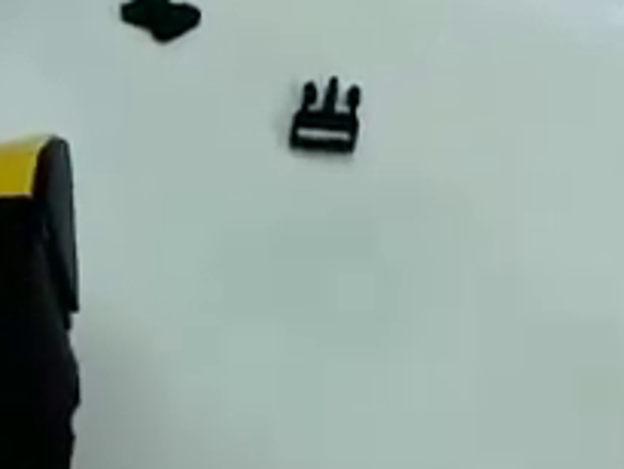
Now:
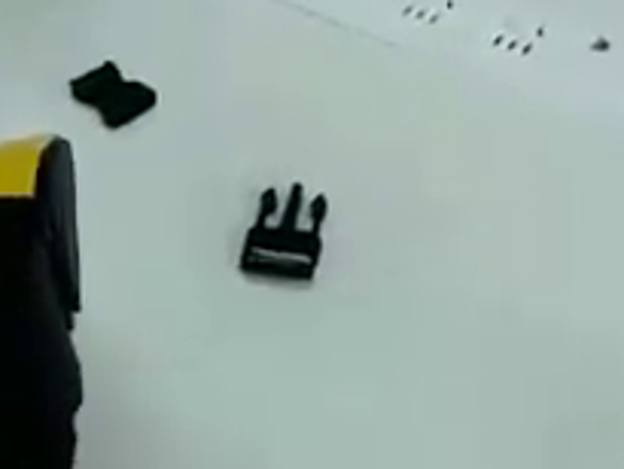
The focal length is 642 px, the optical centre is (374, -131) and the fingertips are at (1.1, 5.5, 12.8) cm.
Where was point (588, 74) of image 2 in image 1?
out of view
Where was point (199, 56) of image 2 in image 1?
out of view
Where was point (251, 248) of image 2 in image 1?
[296, 128]
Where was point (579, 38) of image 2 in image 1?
out of view
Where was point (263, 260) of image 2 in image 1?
[306, 137]
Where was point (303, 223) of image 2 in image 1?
[341, 108]
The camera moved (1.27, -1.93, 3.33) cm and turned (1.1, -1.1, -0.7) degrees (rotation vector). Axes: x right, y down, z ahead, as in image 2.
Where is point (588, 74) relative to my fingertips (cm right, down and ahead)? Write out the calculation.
In image 1: out of view, so can't triangulate
Depth ~ 23.3 cm
Right of the camera ~ 8.4 cm
Down from the camera ~ 8.1 cm
From the fingertips = (right, down, depth) - fingertips = (8.4, 8.1, 23.3) - (1.1, 5.5, 12.8) = (7.3, 2.6, 10.5) cm
Would the fingertips close on that exact spot? no
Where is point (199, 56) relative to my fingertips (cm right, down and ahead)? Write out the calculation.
In image 1: out of view, so can't triangulate
Depth ~ 23.9 cm
Right of the camera ~ -6.9 cm
Down from the camera ~ 7.4 cm
From the fingertips = (right, down, depth) - fingertips = (-6.9, 7.4, 23.9) - (1.1, 5.5, 12.8) = (-8.0, 1.9, 11.1) cm
Would the fingertips close on that exact spot? no
